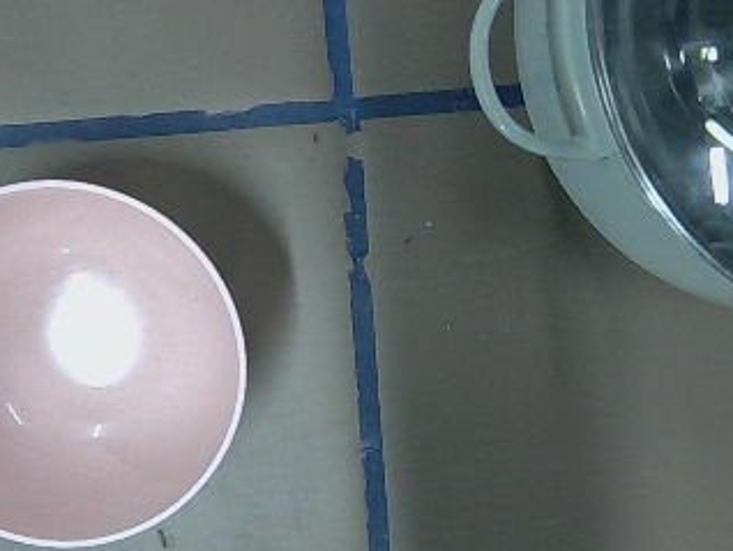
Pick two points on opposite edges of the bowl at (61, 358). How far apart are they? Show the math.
Physical size ≈ 14.6 cm
Edges: (58, 180), (58, 545)
Apparent size = 545 - 180 = 365 px
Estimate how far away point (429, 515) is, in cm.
50.1
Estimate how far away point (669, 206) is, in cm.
35.0
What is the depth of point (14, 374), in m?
0.481
